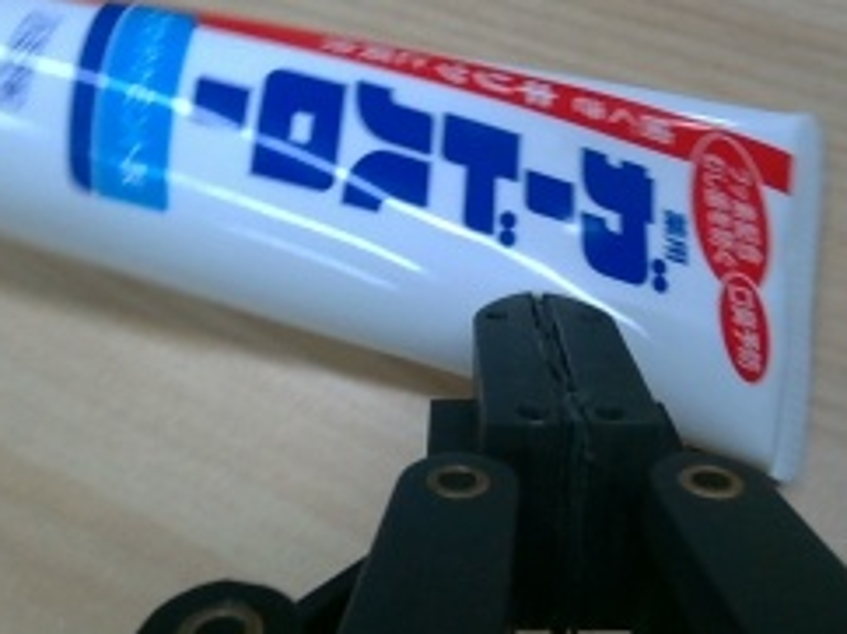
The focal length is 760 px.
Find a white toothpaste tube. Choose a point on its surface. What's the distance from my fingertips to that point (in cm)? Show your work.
Where the fingertips would meet: pixel (531, 352), depth ≈ 11.2 cm
White toothpaste tube: pixel (351, 183), depth ≈ 11.6 cm
Ahead = object depth - fingertip depth = 11.6 - 11.2 = 0.4 cm
Right of the fingertips ≈ -2.7 cm
Down from the fingertips ≈ -2.5 cm
Total distance = √(ahead² + right² + down²) = √(0.4² + (-2.7)² + (-2.5)²) = 3.7 cm
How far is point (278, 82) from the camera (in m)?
0.118
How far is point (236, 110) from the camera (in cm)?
11.6
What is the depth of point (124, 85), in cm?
11.6
